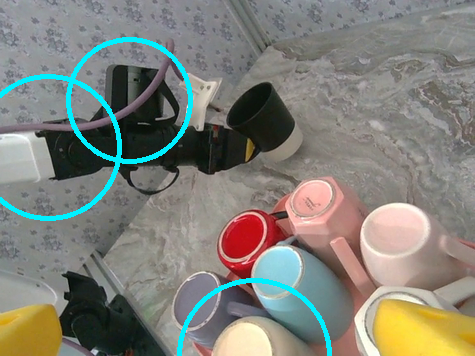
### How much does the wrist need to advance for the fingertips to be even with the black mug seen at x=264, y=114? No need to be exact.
approximately 397 mm

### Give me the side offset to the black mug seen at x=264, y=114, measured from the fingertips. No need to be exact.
right by 74 mm

